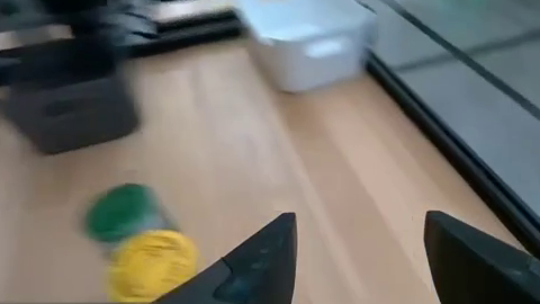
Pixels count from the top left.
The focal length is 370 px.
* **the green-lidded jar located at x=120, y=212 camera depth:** 22.8 cm
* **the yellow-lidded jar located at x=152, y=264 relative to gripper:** left 10.4 cm, down 6.2 cm, forward 7.5 cm
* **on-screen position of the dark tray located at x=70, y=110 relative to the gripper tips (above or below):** above
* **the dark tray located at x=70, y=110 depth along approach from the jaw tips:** 28.4 cm
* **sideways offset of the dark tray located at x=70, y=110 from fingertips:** left 27.6 cm
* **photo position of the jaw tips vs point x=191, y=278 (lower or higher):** higher
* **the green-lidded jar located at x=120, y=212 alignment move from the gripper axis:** left 13.7 cm, down 4.8 cm
